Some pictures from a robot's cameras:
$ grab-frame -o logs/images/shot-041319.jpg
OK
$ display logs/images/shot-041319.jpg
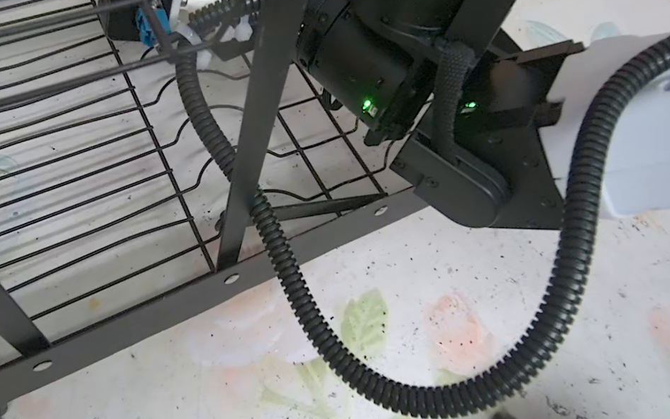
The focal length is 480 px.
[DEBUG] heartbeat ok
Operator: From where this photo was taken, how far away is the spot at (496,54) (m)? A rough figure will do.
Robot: 0.26
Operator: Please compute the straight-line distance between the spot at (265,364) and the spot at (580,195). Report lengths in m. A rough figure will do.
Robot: 0.19
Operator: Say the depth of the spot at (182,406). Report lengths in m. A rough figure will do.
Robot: 0.26
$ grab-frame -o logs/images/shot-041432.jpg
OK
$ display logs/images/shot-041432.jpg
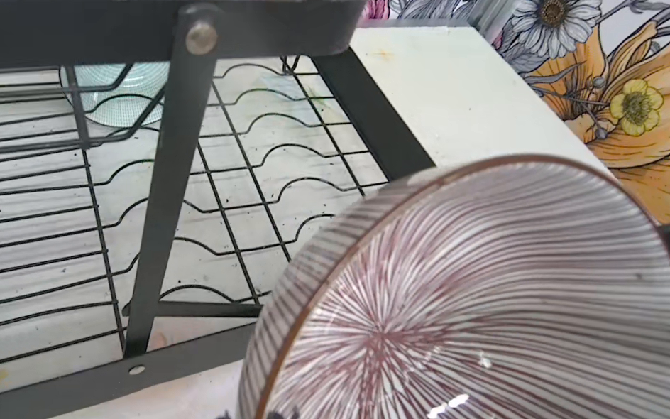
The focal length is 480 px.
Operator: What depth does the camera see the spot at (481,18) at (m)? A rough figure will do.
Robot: 0.79
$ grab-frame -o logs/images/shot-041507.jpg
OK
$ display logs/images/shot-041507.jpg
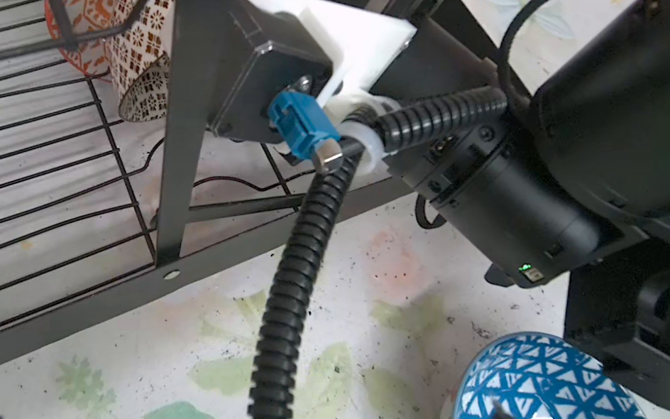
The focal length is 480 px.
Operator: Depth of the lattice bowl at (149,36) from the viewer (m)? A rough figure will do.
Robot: 0.20
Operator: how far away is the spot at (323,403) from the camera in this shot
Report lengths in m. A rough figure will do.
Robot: 0.28
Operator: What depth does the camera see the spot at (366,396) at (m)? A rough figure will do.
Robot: 0.29
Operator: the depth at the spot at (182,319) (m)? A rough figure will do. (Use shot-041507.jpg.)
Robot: 0.27
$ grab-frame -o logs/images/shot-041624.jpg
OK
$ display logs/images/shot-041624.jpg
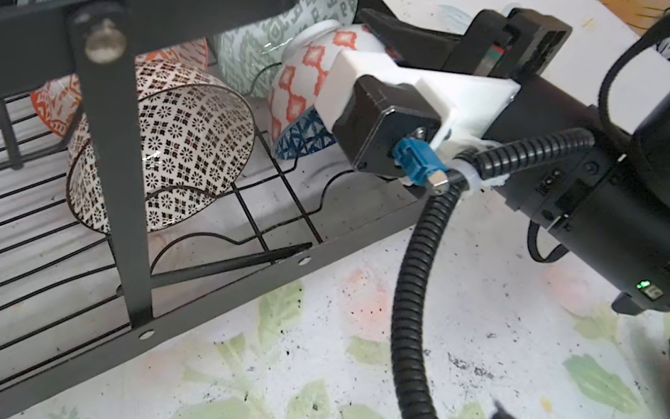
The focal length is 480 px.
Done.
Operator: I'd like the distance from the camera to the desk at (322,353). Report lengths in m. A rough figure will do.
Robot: 0.32
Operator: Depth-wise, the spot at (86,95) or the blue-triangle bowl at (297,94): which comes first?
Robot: spot at (86,95)
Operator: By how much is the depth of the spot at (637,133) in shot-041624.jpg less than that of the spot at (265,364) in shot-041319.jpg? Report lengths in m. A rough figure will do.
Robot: 0.07
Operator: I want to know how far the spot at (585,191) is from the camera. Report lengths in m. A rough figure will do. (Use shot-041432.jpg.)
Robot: 0.13
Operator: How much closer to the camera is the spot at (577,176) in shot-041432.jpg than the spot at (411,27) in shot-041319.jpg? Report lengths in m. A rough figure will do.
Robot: 0.09
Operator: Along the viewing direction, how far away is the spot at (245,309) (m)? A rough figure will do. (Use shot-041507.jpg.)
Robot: 0.29
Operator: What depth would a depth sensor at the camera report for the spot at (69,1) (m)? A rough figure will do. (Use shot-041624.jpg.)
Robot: 0.08
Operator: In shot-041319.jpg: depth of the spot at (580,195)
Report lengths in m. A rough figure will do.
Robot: 0.17
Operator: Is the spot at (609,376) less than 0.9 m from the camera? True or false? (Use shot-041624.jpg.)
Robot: true
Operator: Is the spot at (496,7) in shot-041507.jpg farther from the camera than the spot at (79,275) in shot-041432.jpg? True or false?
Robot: true
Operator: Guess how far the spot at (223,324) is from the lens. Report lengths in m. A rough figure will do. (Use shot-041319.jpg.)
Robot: 0.29
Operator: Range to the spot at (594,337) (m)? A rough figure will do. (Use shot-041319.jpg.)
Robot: 0.36
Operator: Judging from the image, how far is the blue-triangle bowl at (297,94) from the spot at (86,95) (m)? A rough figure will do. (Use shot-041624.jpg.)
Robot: 0.18
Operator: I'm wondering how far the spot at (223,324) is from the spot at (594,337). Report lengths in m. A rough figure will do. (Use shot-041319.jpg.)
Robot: 0.25
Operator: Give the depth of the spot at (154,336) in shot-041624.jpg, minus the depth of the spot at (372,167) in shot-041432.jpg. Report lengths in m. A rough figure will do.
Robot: -0.18
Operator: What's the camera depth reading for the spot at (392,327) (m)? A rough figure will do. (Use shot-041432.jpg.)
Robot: 0.15
